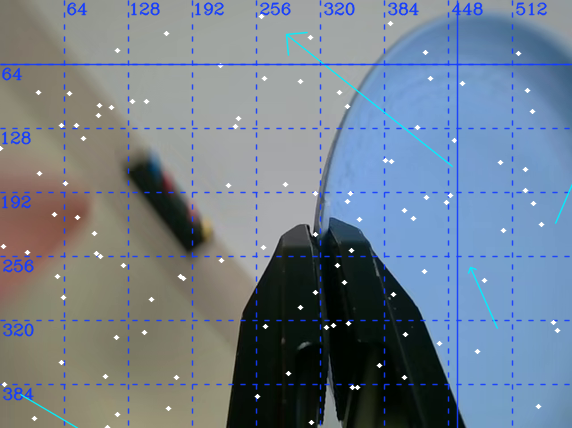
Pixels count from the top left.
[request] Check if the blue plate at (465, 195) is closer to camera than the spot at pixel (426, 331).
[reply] no
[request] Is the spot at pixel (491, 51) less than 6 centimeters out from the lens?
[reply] no
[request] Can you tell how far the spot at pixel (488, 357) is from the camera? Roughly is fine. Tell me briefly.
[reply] Close to 13 centimeters.
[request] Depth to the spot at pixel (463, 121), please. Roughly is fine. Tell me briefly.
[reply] The depth is 14 centimeters.
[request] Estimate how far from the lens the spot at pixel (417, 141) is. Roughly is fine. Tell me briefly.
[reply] Around 13 centimeters.
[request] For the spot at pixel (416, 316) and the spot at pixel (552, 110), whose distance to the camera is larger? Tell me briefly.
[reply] My answer is the spot at pixel (552, 110).
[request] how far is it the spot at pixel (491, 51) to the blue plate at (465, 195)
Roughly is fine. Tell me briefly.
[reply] They're about 6 centimeters apart.
